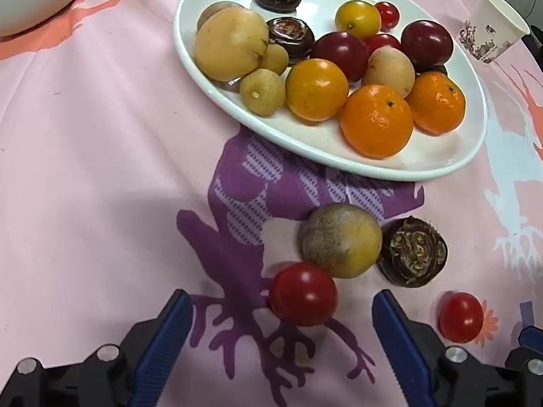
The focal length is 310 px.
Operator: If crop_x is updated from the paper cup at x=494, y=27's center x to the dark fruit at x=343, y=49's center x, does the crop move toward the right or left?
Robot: left
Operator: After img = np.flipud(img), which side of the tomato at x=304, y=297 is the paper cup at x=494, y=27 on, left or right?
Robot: right
